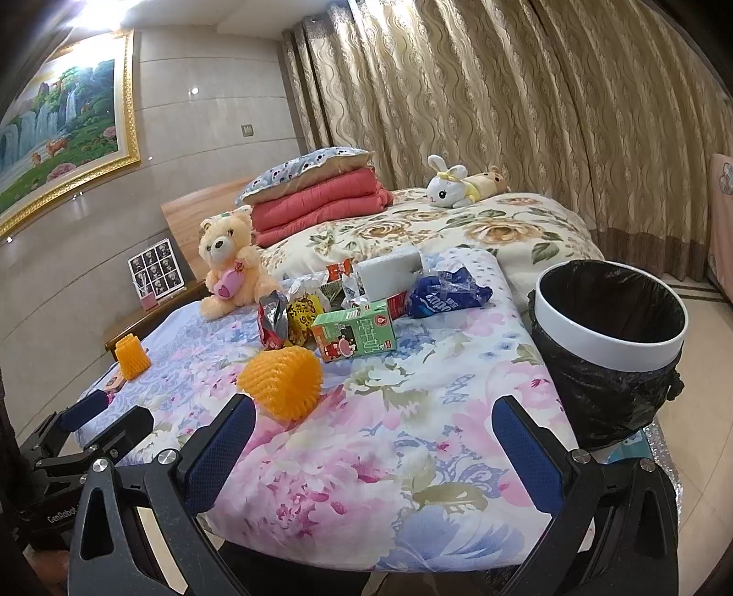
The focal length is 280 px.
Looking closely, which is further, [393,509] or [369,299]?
[369,299]

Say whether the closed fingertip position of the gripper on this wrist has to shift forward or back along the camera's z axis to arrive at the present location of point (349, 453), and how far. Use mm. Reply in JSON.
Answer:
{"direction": "forward", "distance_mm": 64}

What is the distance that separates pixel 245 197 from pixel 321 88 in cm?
125.1

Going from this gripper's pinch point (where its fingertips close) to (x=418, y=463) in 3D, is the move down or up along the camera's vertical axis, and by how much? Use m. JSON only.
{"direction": "down", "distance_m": 0.067}

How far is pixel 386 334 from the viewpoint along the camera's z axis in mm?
299

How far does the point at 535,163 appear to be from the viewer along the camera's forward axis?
1.198 metres

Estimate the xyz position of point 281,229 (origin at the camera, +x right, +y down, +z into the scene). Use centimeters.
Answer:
(-37.2, -35.0, 107.3)

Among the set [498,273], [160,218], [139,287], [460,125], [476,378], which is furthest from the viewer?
[460,125]

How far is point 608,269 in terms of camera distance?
282mm

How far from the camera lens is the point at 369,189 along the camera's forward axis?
1031mm

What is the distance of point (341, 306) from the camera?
0.420 m

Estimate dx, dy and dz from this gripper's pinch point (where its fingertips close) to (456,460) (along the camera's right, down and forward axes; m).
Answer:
(0.056, 0.063, 0.040)

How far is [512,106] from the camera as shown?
110.9 cm

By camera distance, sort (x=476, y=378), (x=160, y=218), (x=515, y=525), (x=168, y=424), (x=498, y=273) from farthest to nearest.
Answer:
1. (x=160, y=218)
2. (x=498, y=273)
3. (x=168, y=424)
4. (x=476, y=378)
5. (x=515, y=525)

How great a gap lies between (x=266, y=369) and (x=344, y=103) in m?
1.994

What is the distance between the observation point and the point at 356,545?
12.9 centimetres

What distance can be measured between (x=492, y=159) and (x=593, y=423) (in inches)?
61.26

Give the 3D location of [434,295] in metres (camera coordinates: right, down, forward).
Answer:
(0.070, -0.021, 0.317)

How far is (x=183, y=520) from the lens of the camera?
0.040m

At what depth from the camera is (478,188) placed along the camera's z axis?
896mm

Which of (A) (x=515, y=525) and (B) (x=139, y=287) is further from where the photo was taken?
(B) (x=139, y=287)

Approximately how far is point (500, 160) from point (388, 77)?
2.906 ft

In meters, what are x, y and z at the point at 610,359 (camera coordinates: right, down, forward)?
(0.202, 0.038, 0.173)

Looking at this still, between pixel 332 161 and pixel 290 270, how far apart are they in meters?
0.470

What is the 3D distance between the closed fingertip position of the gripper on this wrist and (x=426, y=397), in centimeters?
11.5

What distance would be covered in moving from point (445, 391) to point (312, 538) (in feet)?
0.517
